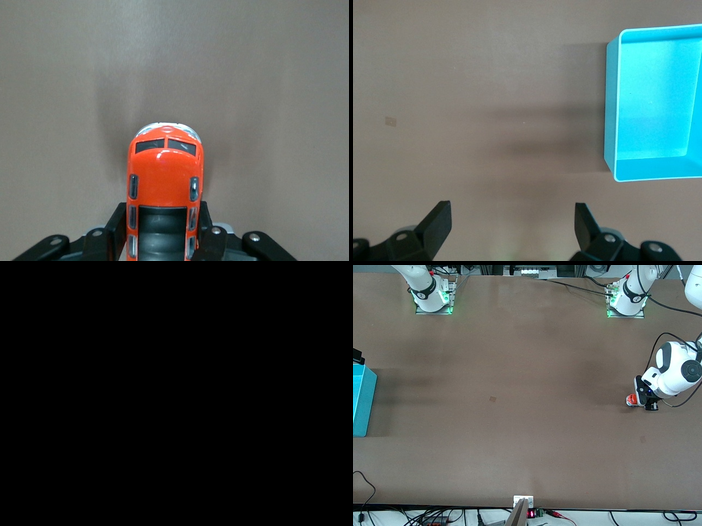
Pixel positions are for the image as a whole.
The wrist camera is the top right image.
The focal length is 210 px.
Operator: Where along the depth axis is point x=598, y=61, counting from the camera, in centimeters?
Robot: approximately 51 cm
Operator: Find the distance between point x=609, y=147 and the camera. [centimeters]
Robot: approximately 51 cm
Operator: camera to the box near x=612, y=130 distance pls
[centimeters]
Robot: approximately 48 cm
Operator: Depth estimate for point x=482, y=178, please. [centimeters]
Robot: approximately 59 cm
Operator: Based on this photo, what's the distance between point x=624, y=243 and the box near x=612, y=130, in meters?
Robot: approximately 0.40 m
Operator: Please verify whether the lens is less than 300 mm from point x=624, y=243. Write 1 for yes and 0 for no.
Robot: 1
